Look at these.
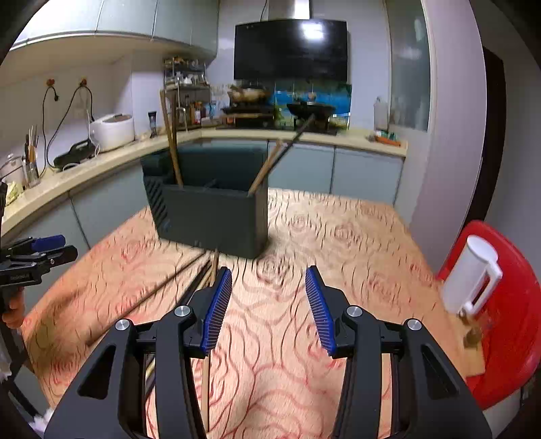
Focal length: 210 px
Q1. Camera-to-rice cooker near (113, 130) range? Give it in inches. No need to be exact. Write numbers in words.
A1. Thirty-two inches

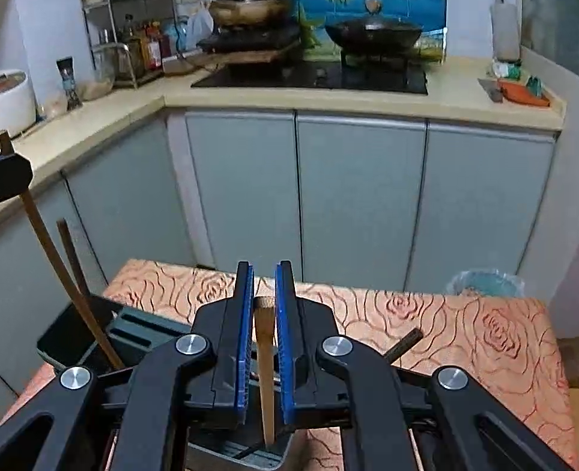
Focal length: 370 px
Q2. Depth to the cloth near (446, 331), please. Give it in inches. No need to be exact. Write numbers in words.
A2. Seventeen inches

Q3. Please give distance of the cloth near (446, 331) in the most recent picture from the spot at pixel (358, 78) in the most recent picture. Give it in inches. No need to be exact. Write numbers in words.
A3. Thirty-four inches

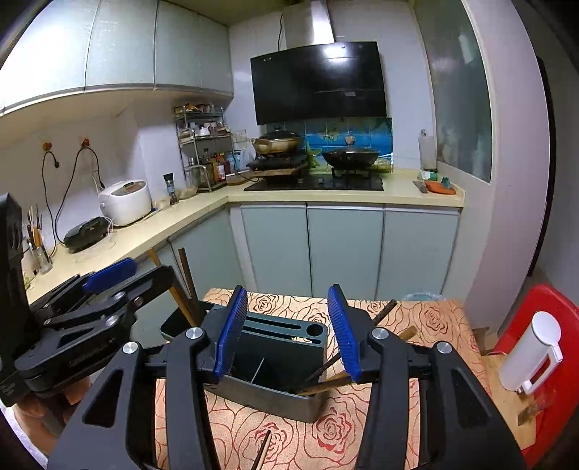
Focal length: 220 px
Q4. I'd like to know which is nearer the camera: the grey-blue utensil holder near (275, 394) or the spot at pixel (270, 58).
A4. The grey-blue utensil holder near (275, 394)

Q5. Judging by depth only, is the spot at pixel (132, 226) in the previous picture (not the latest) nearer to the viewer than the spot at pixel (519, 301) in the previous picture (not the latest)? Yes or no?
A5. No

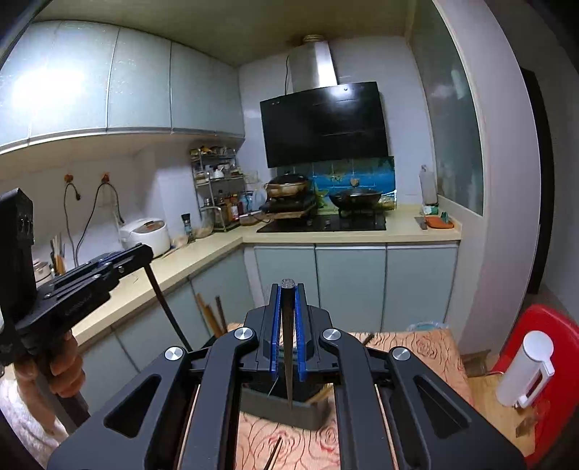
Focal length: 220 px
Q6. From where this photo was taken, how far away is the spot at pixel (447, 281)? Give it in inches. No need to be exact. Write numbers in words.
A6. Thirty-six inches

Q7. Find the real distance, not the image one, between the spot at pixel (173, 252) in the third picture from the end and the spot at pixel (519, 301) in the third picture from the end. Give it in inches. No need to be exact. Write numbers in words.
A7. Forty-five inches

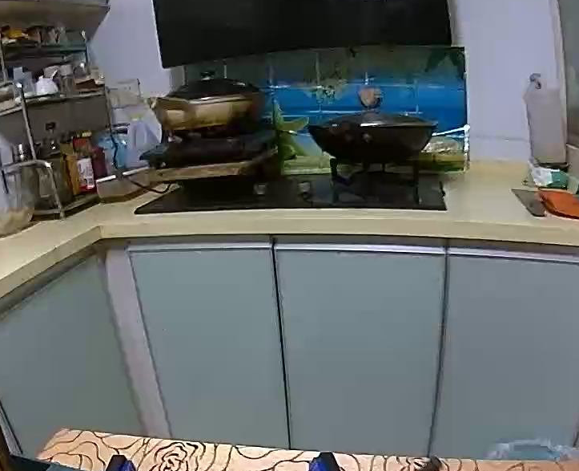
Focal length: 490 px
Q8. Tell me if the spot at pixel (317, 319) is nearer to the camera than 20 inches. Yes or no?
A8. No

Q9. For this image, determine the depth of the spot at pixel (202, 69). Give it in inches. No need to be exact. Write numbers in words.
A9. Sixty-one inches

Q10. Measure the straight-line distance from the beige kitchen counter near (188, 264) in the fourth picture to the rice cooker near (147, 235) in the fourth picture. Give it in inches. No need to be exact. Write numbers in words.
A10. Twelve inches

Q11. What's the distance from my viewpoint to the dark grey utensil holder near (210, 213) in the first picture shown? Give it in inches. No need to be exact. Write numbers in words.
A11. Twelve inches

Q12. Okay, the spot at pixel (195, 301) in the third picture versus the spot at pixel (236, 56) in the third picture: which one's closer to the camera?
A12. The spot at pixel (195, 301) in the third picture

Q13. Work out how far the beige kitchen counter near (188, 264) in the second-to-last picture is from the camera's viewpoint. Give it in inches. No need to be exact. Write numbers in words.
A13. Thirty-seven inches

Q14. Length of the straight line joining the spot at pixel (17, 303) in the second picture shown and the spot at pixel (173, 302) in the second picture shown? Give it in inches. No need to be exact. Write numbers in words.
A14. Nineteen inches

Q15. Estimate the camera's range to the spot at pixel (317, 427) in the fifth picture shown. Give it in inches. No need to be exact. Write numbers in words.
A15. Forty-six inches

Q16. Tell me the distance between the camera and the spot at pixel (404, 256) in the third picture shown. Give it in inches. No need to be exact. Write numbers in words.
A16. Thirty-nine inches

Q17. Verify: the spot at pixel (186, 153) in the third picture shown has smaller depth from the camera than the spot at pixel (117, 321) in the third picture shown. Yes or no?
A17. No

